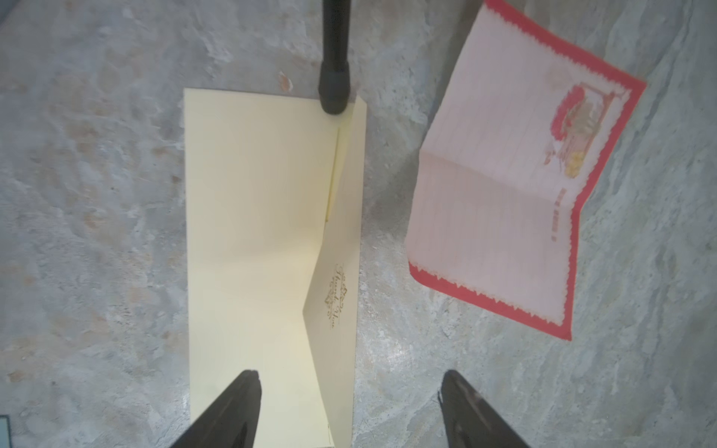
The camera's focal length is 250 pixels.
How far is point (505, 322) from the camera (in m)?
0.186
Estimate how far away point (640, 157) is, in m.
0.184
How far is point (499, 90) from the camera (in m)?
0.170
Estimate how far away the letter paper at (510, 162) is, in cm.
18.5
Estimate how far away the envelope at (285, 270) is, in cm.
16.4
